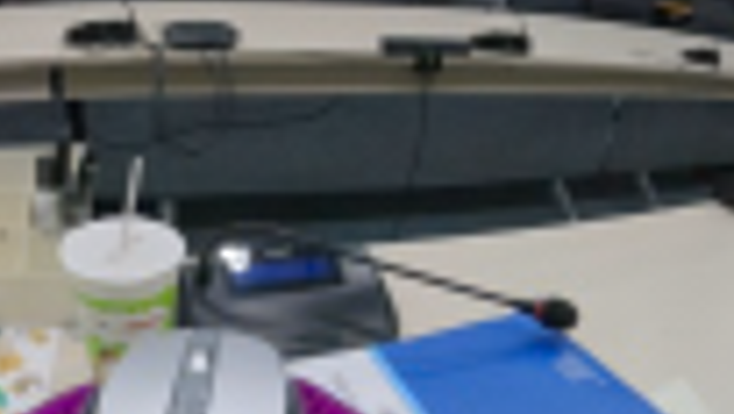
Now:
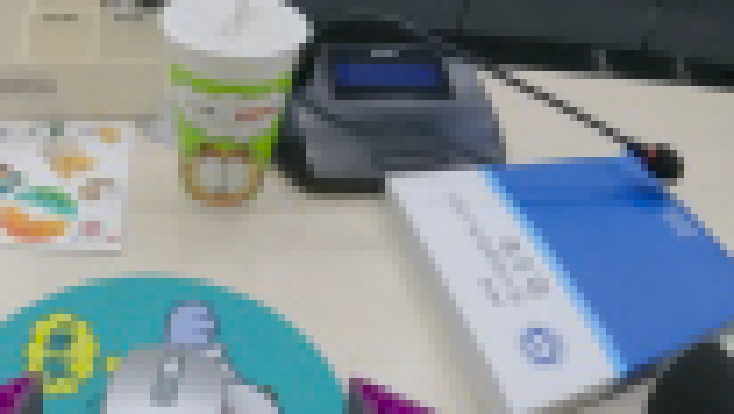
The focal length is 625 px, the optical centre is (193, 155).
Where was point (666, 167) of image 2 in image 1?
[559, 318]
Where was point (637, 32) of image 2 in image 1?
[596, 155]
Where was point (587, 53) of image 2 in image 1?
[547, 186]
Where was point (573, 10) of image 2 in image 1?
[529, 146]
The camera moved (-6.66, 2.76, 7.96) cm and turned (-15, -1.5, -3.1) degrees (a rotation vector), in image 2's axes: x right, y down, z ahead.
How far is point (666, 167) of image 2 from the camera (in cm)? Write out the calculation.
Match in image 1: (559, 318)
Lens distortion: too large to triangulate
Depth by eye ≈ 42.3 cm
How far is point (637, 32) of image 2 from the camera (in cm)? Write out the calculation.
Match in image 1: (596, 155)
Lens distortion: too large to triangulate
Depth by eye ≈ 218.8 cm
